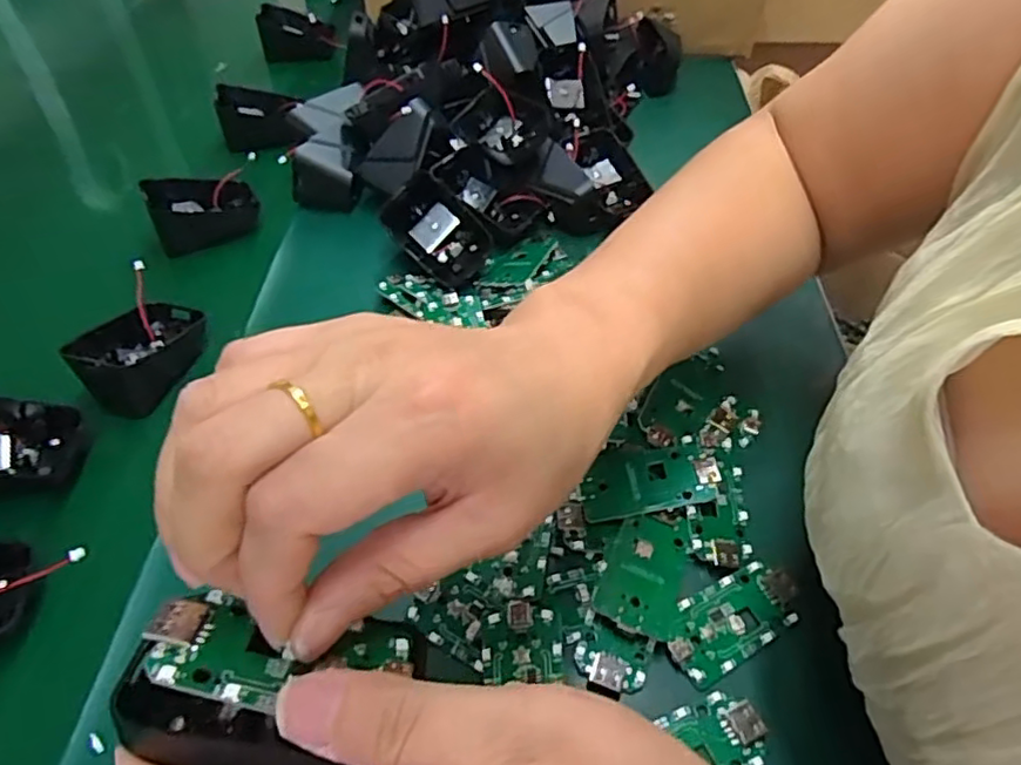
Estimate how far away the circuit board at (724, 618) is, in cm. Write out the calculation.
Endpoints: (671, 660), (787, 574)
True size ≈ 6.0 cm
Size in the image = √((787 - 671)² + (660 - 574)²) = 144 px
Focal length ≈ 700 px
Distance from the camera = focal length · true size / size in the image = 700 · 6.0 / 144 = 29.2 cm
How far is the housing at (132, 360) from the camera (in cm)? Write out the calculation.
Endpoints: (93, 397), (202, 311)
True size ≈ 7.5 cm
Size in the image = √((202 - 93)² + (397 - 311)²) = 139 px
Distance from the camera = focal length · true size / size in the image = 700 · 7.5 / 139 = 37.8 cm
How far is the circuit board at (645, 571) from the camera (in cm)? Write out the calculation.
Endpoints: (657, 518), (626, 632)
True size ≈ 5.0 cm
Size in the image = √((657 - 626)² + (632 - 518)²) = 118 px
Distance from the camera = focal length · true size / size in the image = 700 · 5.0 / 118 = 29.7 cm
